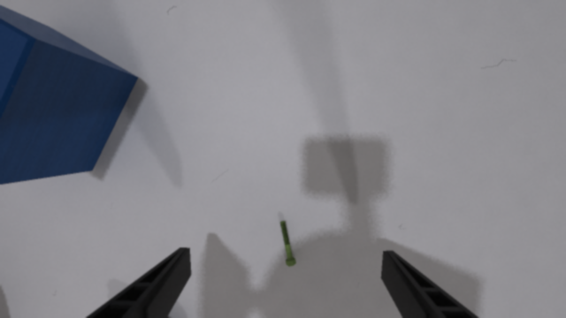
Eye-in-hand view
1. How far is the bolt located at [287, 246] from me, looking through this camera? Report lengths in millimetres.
It's about 147 millimetres away.
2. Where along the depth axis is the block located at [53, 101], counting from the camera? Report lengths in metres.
It's roughly 0.109 metres from the lens.
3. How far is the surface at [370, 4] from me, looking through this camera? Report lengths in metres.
Somewhere near 0.139 metres.
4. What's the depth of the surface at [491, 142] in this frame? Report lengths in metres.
The camera is 0.140 metres from the surface at [491, 142].
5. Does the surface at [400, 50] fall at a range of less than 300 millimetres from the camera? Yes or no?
Yes.
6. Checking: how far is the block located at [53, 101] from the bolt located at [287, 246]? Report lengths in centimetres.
Best guess: 12.0 centimetres.
